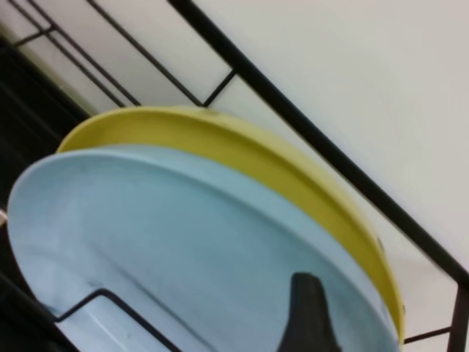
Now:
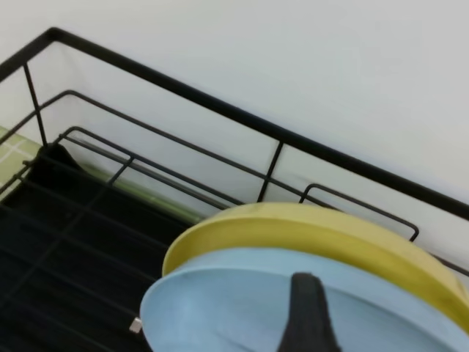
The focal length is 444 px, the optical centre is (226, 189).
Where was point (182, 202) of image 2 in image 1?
[96, 102]
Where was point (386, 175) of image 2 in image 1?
[326, 145]
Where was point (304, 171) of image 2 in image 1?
[245, 114]
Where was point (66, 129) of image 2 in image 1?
out of view
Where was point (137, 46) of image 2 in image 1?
out of view
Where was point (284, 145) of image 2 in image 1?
[236, 76]
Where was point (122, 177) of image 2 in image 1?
[33, 47]
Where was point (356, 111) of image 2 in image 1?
[328, 64]
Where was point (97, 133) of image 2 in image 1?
out of view
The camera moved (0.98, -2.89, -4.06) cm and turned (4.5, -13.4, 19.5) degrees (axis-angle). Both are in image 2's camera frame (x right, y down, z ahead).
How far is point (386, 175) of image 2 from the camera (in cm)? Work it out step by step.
Match in image 1: (326, 145)
Lens distortion: small
Corrected for the turn = (326, 145) rotated by (-4.5, 13.4, -19.5) degrees = (423, 126)
Disparity in y = 126 − 175 = -49 px
Pixels from centre = 126 − 189 = -63 px
Depth = (focal length × move down − pixels from centre × move ahead) ÷ disparity = (444 × (-2.89) − (-63) × (-4.06)) ÷ (-49) = (-1283.16 − 255.78) ÷ (-49) = -1538.94 ÷ (-49) = 31.4 cm
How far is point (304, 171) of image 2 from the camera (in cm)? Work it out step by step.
Match in image 1: (245, 114)
Lens distortion: small
Corrected for the turn = (245, 114) rotated by (-4.5, 13.4, -19.5) degrees = (328, 127)
Disparity in y = 127 − 171 = -44 px
Pixels from centre = 127 − 189 = -62 px
Depth = (focal length × move down − pixels from centre × move ahead) ÷ disparity = (444 × (-2.89) − (-62) × (-4.06)) ÷ (-44) = (-1283.16 − 251.72) ÷ (-44) = -1534.88 ÷ (-44) = 34.9 cm
